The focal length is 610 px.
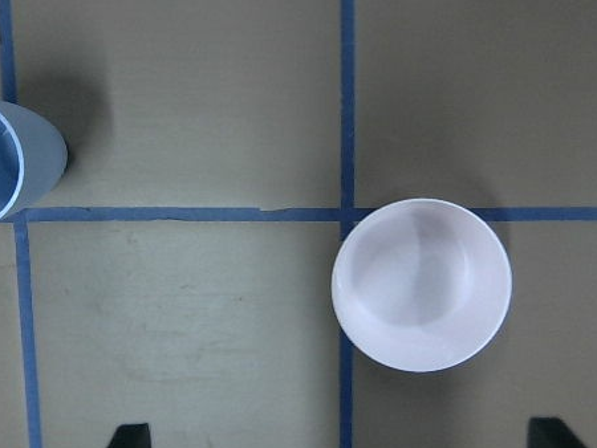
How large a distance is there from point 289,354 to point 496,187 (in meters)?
0.176

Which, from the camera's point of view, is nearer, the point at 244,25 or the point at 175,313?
the point at 244,25

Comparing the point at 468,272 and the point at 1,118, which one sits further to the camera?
the point at 468,272

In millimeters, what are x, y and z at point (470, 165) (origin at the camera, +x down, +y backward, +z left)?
(-37, -389, -109)

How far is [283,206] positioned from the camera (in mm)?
400

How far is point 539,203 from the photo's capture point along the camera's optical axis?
393 millimetres

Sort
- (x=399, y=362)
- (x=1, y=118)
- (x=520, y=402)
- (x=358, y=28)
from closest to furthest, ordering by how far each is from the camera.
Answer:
(x=1, y=118), (x=358, y=28), (x=399, y=362), (x=520, y=402)

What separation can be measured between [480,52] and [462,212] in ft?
0.324

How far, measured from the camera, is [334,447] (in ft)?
1.435

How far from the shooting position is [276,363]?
425 millimetres

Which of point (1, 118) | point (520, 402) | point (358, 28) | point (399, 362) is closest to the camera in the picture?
point (1, 118)

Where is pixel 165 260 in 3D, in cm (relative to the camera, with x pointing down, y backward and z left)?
(2.4, -41.0, 8.9)

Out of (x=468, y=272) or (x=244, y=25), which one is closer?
(x=244, y=25)

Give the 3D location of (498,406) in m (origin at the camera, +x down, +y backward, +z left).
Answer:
(0.125, -0.425, -0.137)

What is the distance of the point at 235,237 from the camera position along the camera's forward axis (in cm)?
40.5

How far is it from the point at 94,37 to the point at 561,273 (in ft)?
1.097

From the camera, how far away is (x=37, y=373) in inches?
17.00

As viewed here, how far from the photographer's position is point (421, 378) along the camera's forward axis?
0.423 m

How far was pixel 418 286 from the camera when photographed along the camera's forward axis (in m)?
0.405

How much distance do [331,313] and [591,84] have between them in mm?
218

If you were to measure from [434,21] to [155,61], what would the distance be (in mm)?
174

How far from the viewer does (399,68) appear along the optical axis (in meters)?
0.378

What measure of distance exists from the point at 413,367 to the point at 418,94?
6.79 inches
